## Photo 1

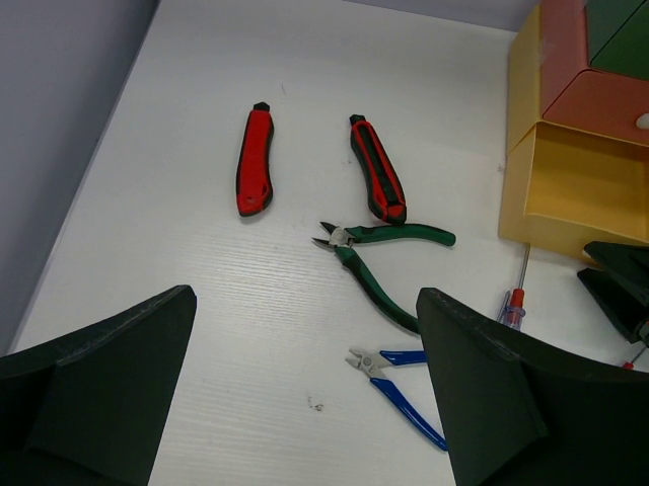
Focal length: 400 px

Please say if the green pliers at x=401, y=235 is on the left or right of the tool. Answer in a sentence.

Measured against the claw, the green pliers at x=401, y=235 lie right.

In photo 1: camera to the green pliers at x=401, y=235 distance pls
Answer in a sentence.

The green pliers at x=401, y=235 appear at a camera distance of 43.0 centimeters.

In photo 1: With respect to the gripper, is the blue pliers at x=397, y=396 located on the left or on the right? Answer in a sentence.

Aligning the TCP with the blue pliers at x=397, y=396 requires a shift to the right.

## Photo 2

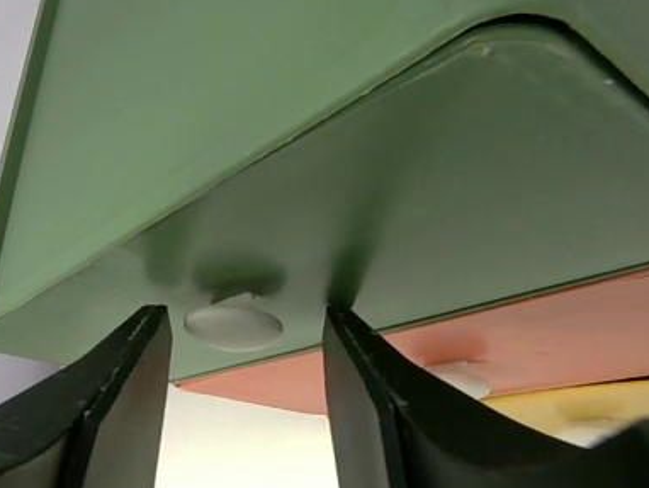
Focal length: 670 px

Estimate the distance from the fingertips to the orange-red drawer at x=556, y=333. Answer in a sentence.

The distance from the fingertips to the orange-red drawer at x=556, y=333 is 6.9 centimeters.

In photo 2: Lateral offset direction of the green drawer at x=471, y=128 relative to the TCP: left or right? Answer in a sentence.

To center on the green drawer at x=471, y=128, the arm must translate right.

